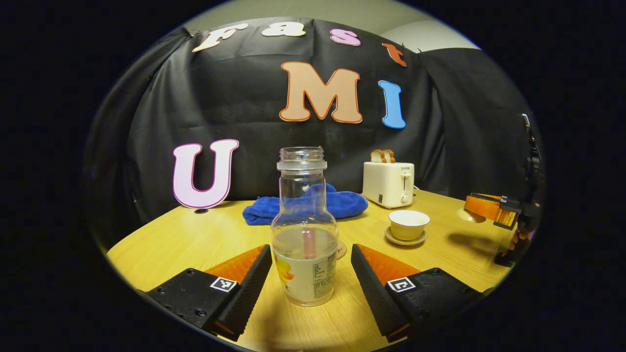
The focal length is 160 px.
**Question:** Compare the depth of pixel (267, 138) and pixel (368, 265). Which is farther?
**Answer:** pixel (267, 138)

**Question:** What's the z-distance of pixel (181, 211) from the camera?
**Answer:** approximately 39 centimetres

**Question:** how far away is pixel (245, 180) from the camera in this shot
**Answer:** approximately 53 centimetres

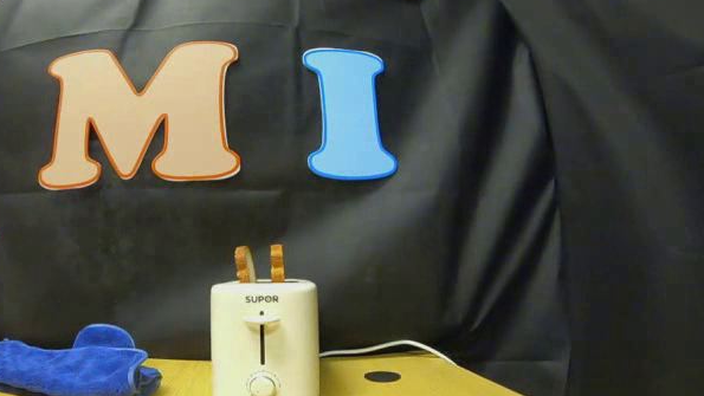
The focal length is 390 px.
**Question:** What's the z-distance of pixel (472, 300) from the camera?
**Answer:** approximately 66 centimetres

**Question:** how far away is pixel (236, 378) from the camera in this shot
**Answer:** approximately 37 centimetres

